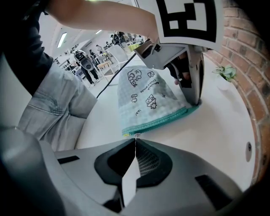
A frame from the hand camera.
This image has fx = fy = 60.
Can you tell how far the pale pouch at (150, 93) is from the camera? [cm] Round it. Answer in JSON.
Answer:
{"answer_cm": 13}
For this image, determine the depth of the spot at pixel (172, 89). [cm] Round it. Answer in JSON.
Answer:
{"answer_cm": 16}
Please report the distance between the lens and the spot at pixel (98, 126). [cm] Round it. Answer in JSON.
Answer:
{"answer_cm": 17}
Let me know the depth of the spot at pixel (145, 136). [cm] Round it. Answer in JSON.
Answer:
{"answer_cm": 12}
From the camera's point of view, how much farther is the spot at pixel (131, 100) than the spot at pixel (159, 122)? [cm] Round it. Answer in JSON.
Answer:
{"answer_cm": 4}
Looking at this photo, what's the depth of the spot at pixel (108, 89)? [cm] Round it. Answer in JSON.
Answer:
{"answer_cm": 26}
